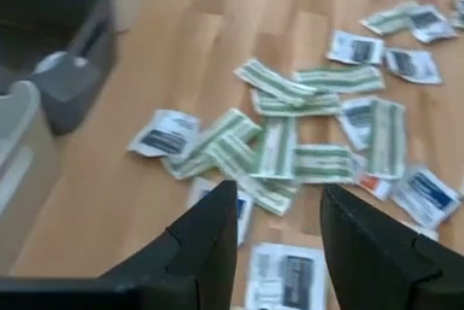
Sideways bump of the green-and-white adhesive bandage packet at pixel (387, 142) with the gripper: trailing edge is right or left, camera view? left
If the gripper moved left, as seen from its wrist camera, would that carry it toward the green-and-white adhesive bandage packet at pixel (387, 142)? no
